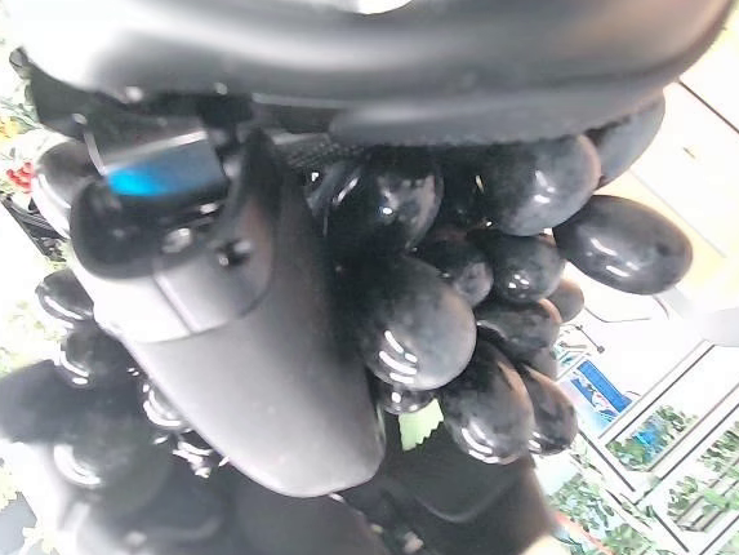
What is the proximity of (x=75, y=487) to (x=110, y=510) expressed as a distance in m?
0.011

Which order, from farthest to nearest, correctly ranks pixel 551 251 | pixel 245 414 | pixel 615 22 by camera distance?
pixel 551 251 → pixel 245 414 → pixel 615 22

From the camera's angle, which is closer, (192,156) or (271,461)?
(192,156)

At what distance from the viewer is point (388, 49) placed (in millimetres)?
41

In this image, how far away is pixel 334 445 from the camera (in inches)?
2.98

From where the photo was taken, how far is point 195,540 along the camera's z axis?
0.103 metres

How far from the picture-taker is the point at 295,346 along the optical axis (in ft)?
0.205

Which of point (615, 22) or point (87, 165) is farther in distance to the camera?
point (87, 165)

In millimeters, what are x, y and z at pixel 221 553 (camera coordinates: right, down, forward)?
(-42, 78, 106)

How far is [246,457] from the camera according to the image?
7.2cm

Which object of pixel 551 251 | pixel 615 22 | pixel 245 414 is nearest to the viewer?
pixel 615 22

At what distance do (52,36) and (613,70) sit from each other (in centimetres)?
6.0

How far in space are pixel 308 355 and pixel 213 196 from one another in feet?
0.097

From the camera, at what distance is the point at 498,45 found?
0.138 ft

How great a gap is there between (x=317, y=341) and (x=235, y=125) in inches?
1.42

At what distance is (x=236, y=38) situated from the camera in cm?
3.9

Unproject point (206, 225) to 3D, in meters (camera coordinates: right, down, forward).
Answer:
(-0.022, -0.007, 0.051)

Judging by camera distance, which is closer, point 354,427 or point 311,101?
point 311,101

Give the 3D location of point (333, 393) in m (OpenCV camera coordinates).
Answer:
(-0.007, 0.022, 0.072)

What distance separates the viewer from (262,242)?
0.053 meters

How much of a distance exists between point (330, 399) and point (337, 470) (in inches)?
0.73

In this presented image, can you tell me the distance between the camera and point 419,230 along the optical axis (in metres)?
0.075

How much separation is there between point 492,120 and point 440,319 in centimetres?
3.5
